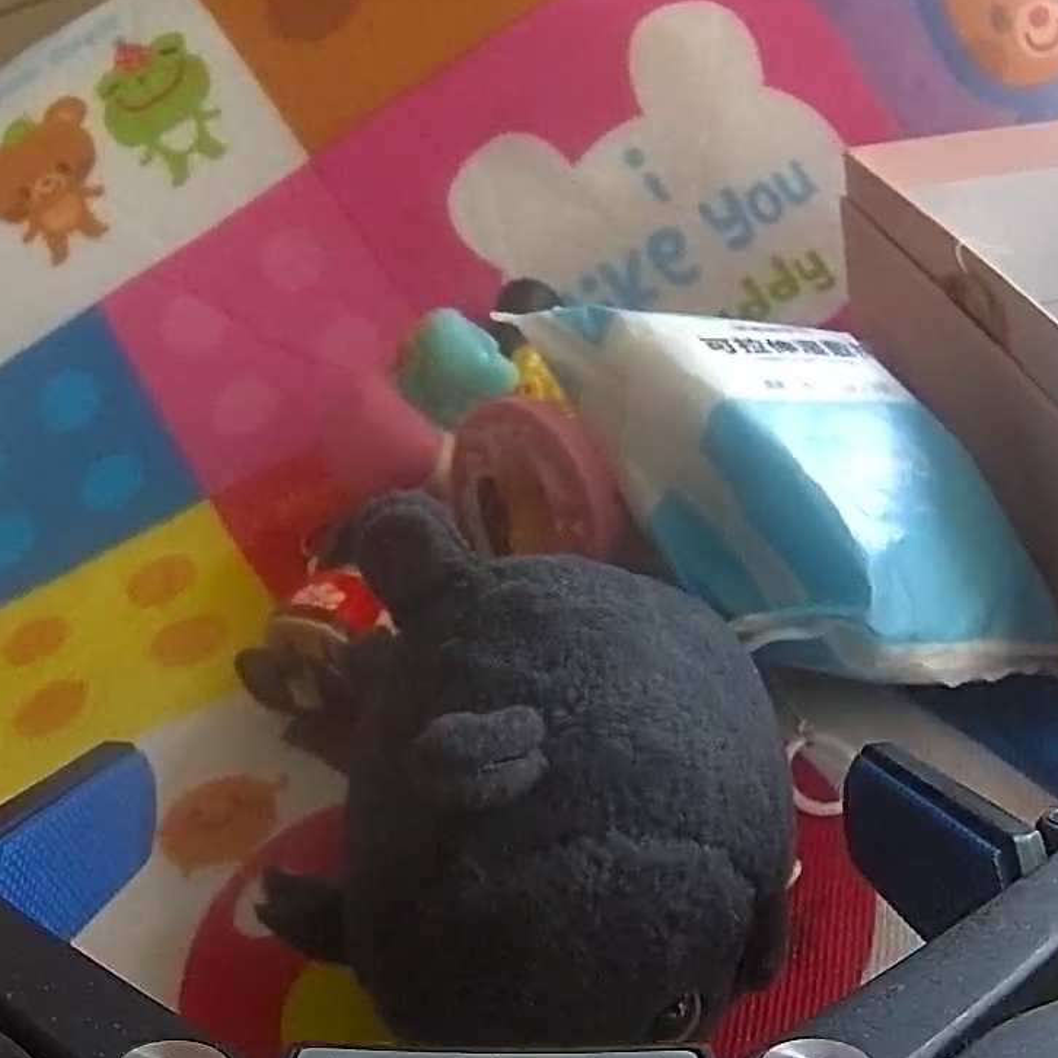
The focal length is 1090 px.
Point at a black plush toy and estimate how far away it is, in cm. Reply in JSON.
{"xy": [564, 765], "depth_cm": 13.5}
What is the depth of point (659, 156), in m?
0.383
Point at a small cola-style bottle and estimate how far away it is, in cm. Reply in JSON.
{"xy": [328, 620], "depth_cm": 24.3}
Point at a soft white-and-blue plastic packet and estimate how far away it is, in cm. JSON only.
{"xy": [797, 488], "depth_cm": 19.0}
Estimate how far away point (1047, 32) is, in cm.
38.1
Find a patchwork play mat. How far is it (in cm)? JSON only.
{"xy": [139, 416], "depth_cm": 37.5}
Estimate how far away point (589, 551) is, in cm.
23.7
